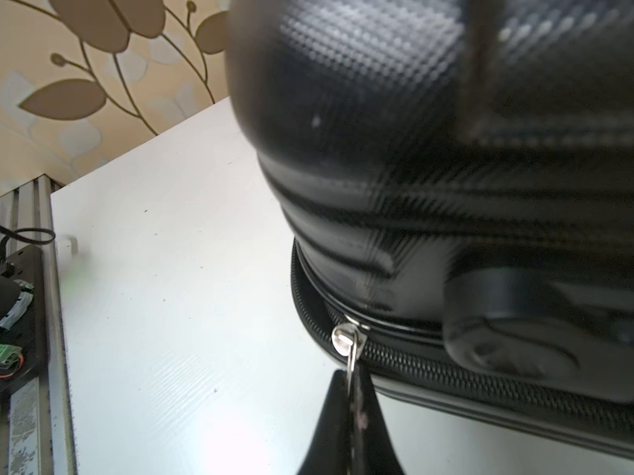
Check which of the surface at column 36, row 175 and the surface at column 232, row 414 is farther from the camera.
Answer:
The surface at column 36, row 175.
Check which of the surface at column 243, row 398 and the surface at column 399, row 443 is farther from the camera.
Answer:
The surface at column 243, row 398.
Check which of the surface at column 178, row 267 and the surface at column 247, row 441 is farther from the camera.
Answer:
The surface at column 178, row 267.
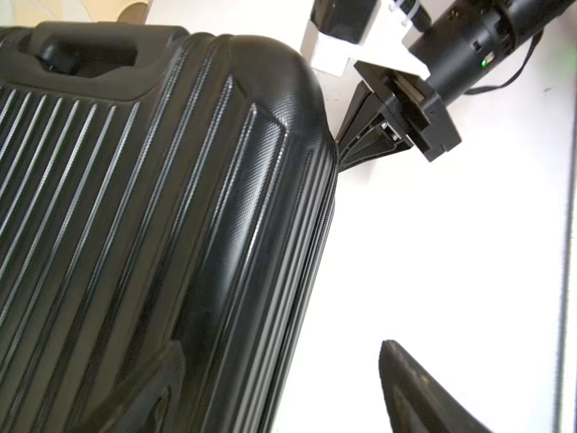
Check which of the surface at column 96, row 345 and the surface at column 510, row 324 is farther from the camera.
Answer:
The surface at column 510, row 324.
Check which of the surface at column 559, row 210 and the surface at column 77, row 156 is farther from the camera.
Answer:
The surface at column 559, row 210.
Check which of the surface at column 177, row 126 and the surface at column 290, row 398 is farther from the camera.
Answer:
The surface at column 290, row 398.
